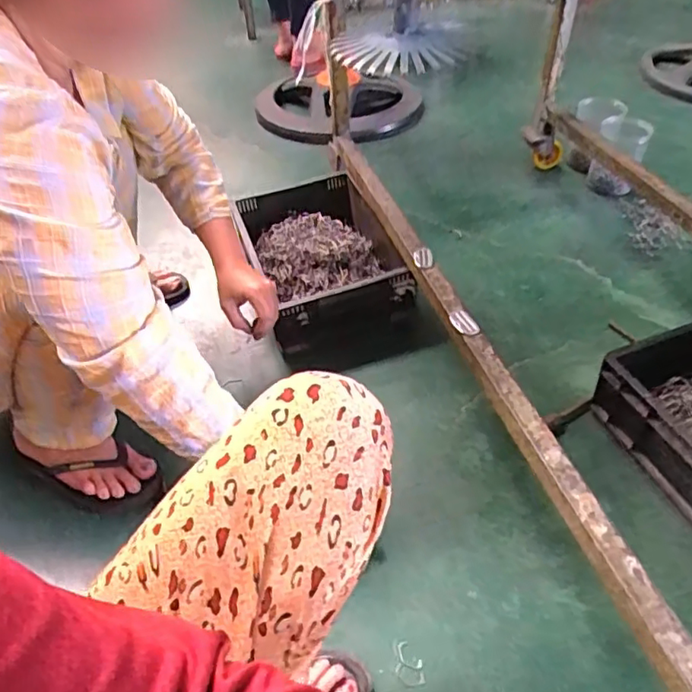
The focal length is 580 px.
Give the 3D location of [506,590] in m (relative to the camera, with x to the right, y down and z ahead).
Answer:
(0.189, 0.288, 0.688)

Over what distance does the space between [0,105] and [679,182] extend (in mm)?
1372

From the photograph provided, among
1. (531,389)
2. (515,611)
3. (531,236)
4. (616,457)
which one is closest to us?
(515,611)

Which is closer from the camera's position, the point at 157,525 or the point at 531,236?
the point at 157,525

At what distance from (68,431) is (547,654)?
636mm

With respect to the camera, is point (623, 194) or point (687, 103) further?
point (687, 103)

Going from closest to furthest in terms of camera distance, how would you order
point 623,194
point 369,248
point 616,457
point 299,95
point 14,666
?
1. point 14,666
2. point 616,457
3. point 369,248
4. point 623,194
5. point 299,95

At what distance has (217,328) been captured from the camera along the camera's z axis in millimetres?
990

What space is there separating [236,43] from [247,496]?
1619 mm

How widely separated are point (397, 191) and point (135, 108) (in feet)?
1.73

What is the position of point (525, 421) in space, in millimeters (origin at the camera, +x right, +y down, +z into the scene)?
(205, 86, 666)

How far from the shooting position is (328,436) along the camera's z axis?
38.0cm

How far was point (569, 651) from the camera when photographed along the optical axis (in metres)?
0.64

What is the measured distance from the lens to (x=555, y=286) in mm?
1078

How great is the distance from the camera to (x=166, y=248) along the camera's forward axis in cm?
115.6

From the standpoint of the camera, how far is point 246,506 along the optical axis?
0.37m

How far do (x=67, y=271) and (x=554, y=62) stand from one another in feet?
3.77

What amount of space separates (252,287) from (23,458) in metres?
0.40

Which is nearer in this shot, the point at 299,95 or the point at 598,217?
the point at 598,217

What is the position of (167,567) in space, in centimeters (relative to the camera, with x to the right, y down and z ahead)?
(-11.4, 14.1, 37.2)

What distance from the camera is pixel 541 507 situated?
0.76 metres

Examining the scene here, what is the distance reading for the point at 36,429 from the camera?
0.76m

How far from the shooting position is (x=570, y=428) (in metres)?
0.85
